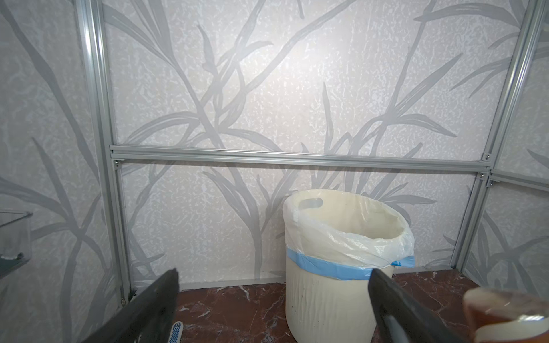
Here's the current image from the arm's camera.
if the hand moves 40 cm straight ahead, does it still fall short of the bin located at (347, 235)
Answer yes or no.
No
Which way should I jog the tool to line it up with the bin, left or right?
Right
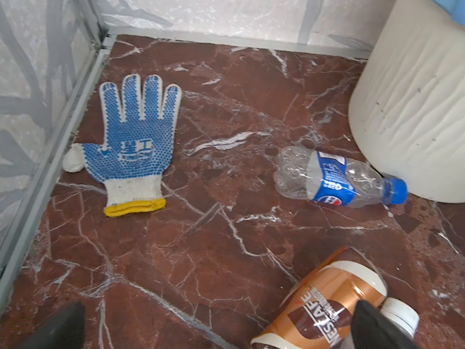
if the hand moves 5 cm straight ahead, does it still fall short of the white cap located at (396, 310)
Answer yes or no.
Yes
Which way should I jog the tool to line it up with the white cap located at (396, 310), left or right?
Right
